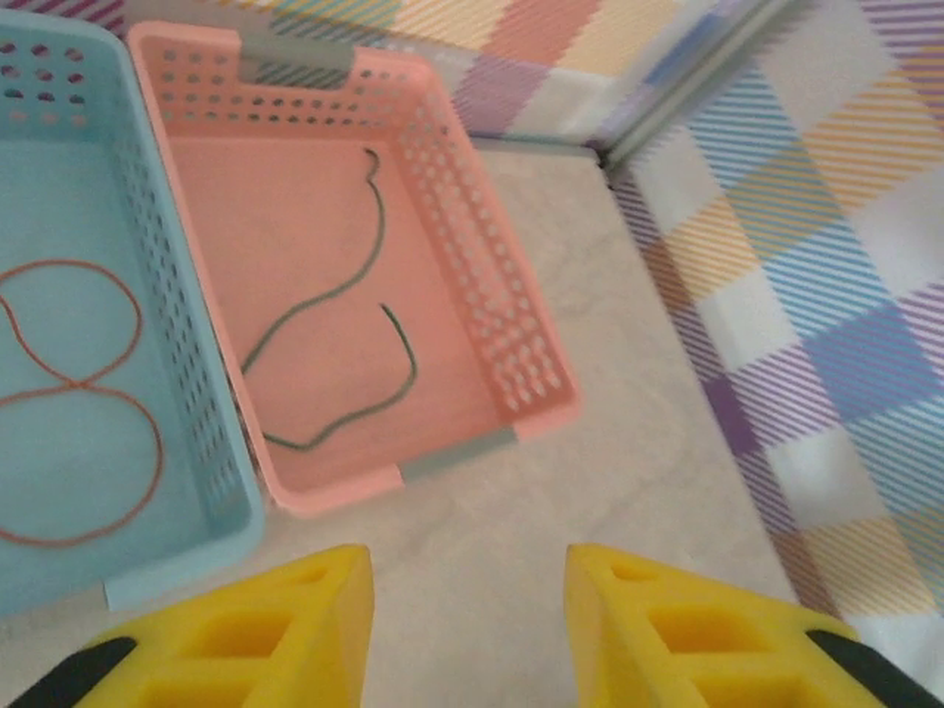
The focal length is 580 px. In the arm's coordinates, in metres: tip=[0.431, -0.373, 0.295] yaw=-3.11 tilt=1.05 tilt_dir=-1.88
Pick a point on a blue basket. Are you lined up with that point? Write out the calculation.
Blue basket: pixel (83, 180)
Going straight down, the gripper lands at: (204, 645)
Gap right in the picture ≈ -0.122 m
Gap up in the picture ≈ 0.254 m
Picture right, in the arm's axes = (cos(yaw), sin(yaw)) = (cos(-3.11), sin(-3.11)) = (-1.000, -0.032)
Picture up, in the arm's axes = (-sin(yaw), cos(yaw)) = (0.032, -1.000)
Move = gap right × picture right + gap up × picture up = -0.122 × (-1.000, -0.032) + 0.254 × (0.032, -1.000) = (0.130, -0.250) m
Goal = tip + move = (0.431, -0.373) + (0.130, -0.250) = (0.561, -0.623) m
Distance to move = √(0.130² + (-0.250)²) = 0.282 m
Lined up (within 0.02 m)? 0.282 ≥ 0.02, so no
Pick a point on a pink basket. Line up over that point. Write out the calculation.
Pink basket: pixel (270, 162)
Going straight down, the gripper lands at: (204, 645)
Gap right in the picture ≈ -0.018 m, after correcting for the viewing angle (in raw pixels, the point is right of the landing spot)
Gap up in the picture ≈ 0.320 m
Picture right, in the arm's axes = (cos(yaw), sin(yaw)) = (cos(-3.11), sin(-3.11)) = (-1.000, -0.032)
Picture up, in the arm's axes = (-sin(yaw), cos(yaw)) = (0.032, -1.000)
Move = gap right × picture right + gap up × picture up = -0.018 × (-1.000, -0.032) + 0.320 × (0.032, -1.000) = (0.028, -0.319) m
Goal = tip + move = (0.431, -0.373) + (0.028, -0.319) = (0.459, -0.692) m
Distance to move = √(0.028² + (-0.319)²) = 0.320 m
Lined up to begin with (within 0.02 m)? 0.320 ≥ 0.02, so no
